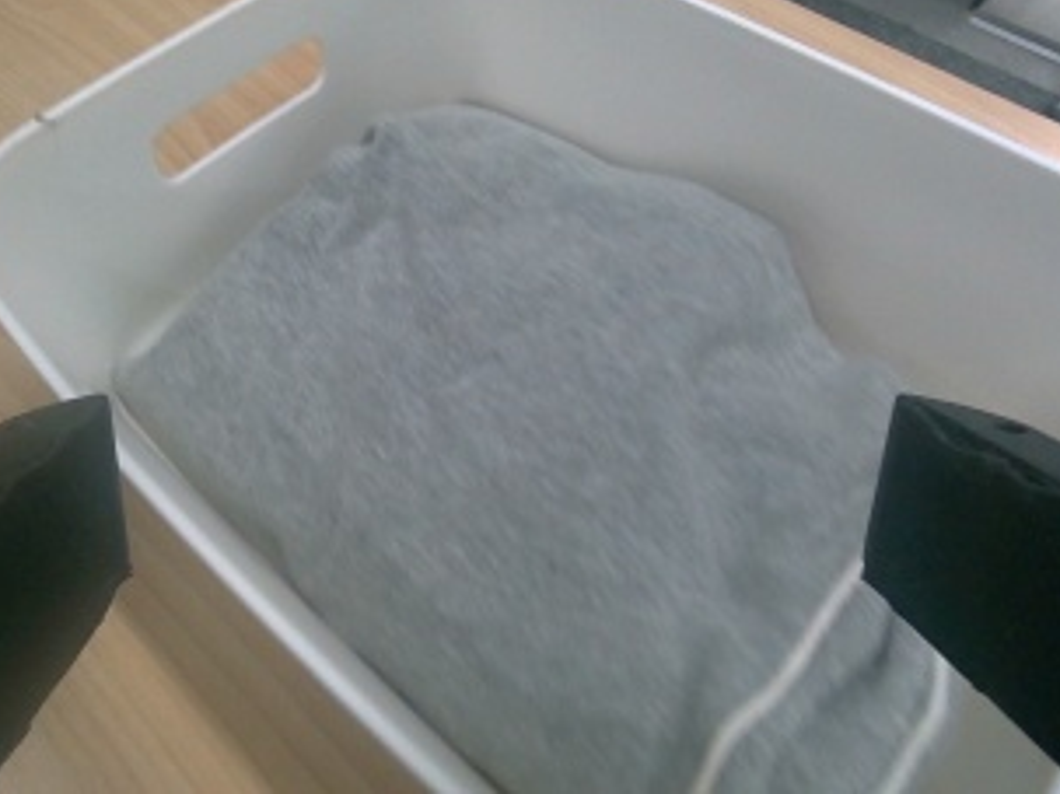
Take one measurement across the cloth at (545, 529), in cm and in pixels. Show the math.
True size ≈ 16.2 cm
Endpoints: (393, 682), (796, 279)
Size in the image = √((796 - 393)² + (682 - 279)²) = 570 px
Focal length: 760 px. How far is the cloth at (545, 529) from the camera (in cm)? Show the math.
Depth = focal length · true size / size in the image = 760 · 16.2 / 570 = 21.6 cm
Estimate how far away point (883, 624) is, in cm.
15.8
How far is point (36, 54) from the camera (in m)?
0.36
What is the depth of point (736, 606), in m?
0.17
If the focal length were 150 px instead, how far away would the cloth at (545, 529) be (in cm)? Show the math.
Depth = focal length · true size / size in the image = 150 · 16.2 / 570 = 4.3 cm
